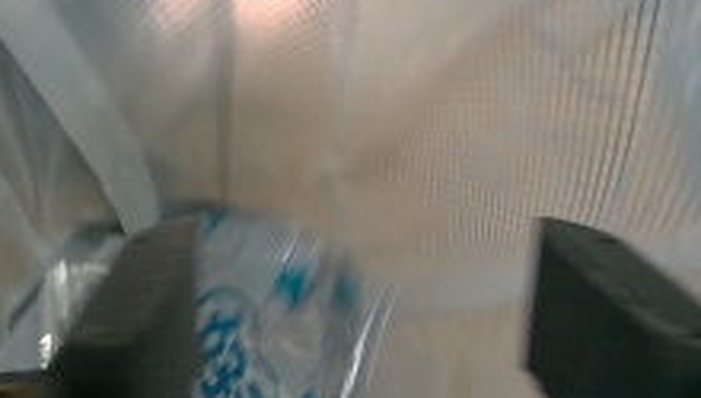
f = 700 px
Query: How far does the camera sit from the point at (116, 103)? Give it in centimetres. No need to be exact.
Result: Its depth is about 27 centimetres.
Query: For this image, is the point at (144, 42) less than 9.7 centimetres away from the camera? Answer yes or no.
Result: no
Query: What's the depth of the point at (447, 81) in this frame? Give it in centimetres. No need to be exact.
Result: The depth is 20 centimetres.
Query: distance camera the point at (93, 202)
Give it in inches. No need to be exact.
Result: Estimated at 12 inches.
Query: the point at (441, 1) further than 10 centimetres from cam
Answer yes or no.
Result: yes
